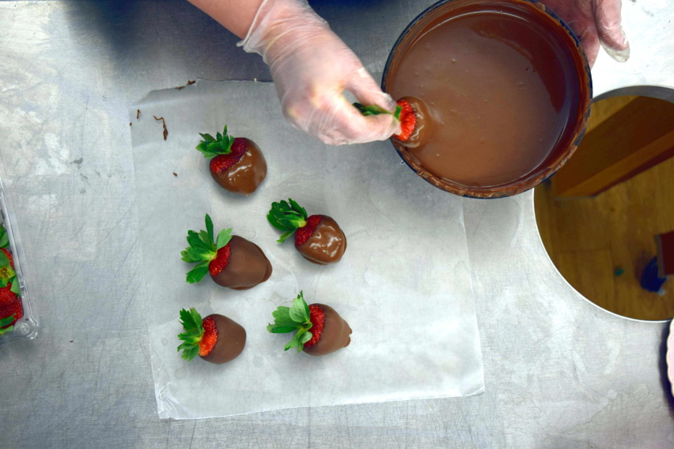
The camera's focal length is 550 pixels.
1. Tell me the distance between the camera and the wax paper.
A. 50.3 centimeters
B. 83.9 centimeters
C. 30.1 centimeters
D. 18.0 centimeters
A. 50.3 centimeters
2. What's the distance to the chocolate covered strawberry seen at (225, 258) from the camera position?
A. 130.0 centimeters
B. 216.0 centimeters
C. 47.0 centimeters
D. 78.2 centimeters
C. 47.0 centimeters
3. Please compute the straight-line distance between the chocolate covered strawberry seen at (225, 258) and the wax paper seen at (364, 286).
A. 12.8 centimeters
B. 7.6 centimeters
C. 36.1 centimeters
D. 21.5 centimeters
A. 12.8 centimeters
4. Give an estimate of the distance between the spot at (394, 116) and the green strawberry leaves seen at (202, 250).
A. 20.1 centimeters
B. 13.8 centimeters
A. 20.1 centimeters
5. Tell me the distance between the camera and the green strawberry leaves seen at (202, 250).
A. 26.4 centimeters
B. 47.3 centimeters
B. 47.3 centimeters
